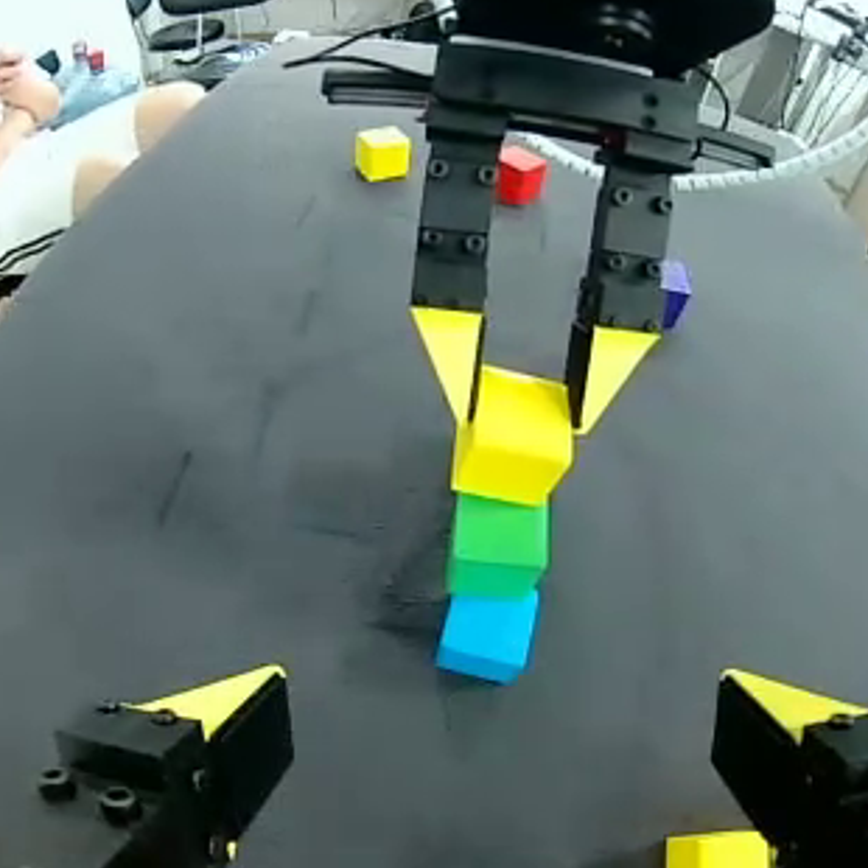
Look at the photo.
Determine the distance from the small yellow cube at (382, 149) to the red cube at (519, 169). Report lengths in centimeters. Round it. I'd say 10 centimeters.
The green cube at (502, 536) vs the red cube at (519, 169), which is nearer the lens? The green cube.
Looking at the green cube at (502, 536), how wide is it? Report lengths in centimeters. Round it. Just about 3 centimeters.
